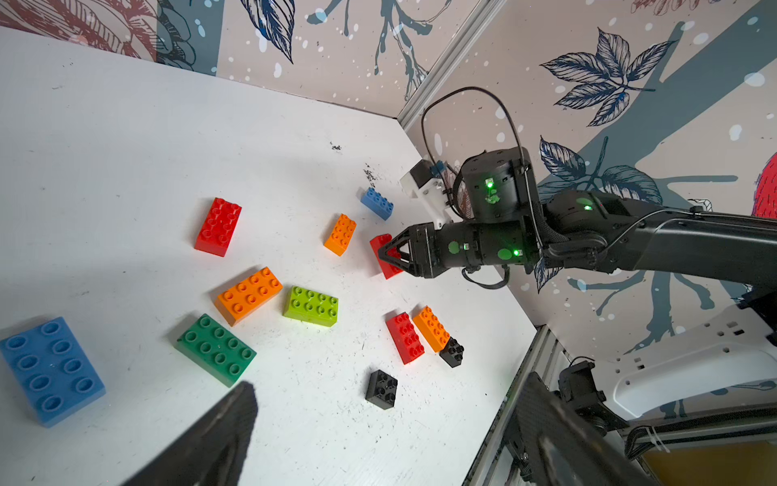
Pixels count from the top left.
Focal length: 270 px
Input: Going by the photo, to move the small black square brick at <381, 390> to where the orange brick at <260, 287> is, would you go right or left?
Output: Left.
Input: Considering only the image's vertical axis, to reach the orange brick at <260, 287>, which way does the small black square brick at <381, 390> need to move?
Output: Up.
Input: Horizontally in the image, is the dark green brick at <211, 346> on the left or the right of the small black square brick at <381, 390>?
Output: Left.
